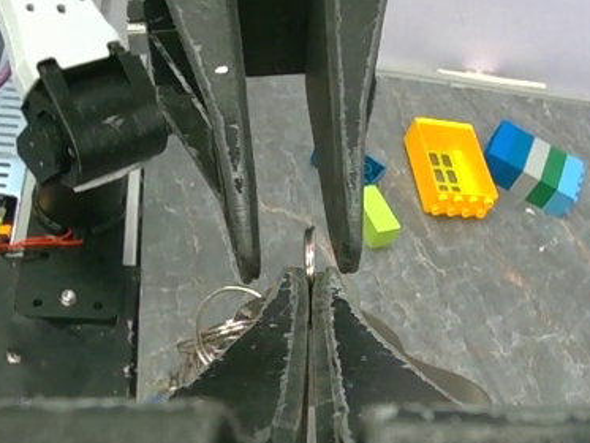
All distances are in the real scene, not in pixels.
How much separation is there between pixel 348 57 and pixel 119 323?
1.209 feet

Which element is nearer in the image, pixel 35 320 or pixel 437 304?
pixel 35 320

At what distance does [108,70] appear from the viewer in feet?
1.424

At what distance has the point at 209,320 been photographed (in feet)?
1.680

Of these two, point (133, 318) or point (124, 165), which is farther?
point (133, 318)

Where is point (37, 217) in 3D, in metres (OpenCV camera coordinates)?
(-0.189, -0.003, 0.510)

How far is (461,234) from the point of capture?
0.633 meters

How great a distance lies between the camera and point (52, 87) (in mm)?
410

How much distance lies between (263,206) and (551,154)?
31.2 centimetres

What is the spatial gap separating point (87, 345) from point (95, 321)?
0.017 meters

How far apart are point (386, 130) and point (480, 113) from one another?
0.440 ft

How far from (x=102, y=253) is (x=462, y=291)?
0.302 m

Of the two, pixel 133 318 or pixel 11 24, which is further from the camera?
pixel 133 318

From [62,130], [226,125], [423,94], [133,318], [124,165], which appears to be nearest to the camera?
[226,125]

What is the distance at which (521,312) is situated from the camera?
594 mm

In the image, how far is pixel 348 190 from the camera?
0.563ft

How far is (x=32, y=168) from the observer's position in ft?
1.482

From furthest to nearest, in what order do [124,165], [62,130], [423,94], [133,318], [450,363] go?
1. [423,94]
2. [450,363]
3. [133,318]
4. [124,165]
5. [62,130]

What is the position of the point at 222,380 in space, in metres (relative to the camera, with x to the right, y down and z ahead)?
(-0.009, 0.020, 0.086)

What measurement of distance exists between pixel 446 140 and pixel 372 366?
23.96 inches

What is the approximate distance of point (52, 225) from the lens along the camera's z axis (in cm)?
50.6

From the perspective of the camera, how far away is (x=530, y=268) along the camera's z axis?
63.1cm

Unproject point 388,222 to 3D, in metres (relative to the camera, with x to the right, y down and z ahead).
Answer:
(0.081, 0.000, 0.588)
